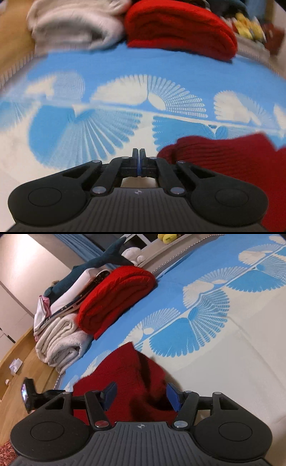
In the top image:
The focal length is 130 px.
Operator: depth check: the spot at 181,117 beyond the spot at 40,78?
Robot: no
Operator: So how far away from us is the spot at 29,130 in this picture?
Robot: 21.6 cm
Operator: How far does the spot at 106,14 lie from the point of view of this shot?
Robot: 41.0 cm
Operator: Please compare the spot at 225,37 and the spot at 89,123 and say which is nearer to the camera.
Robot: the spot at 89,123
Operator: How far is the spot at 29,130 away from the spot at 40,78?
Robot: 24.4 cm
Operator: How much distance lies between the spot at 225,37 and the spot at 58,38, point to point?
Robot: 74.4 cm
Operator: How far is the spot at 89,123 located from the spot at 181,117?
Robot: 17.9 cm
Operator: What's the distance to the spot at 58,38 from the camera position?
Robot: 45.2 cm
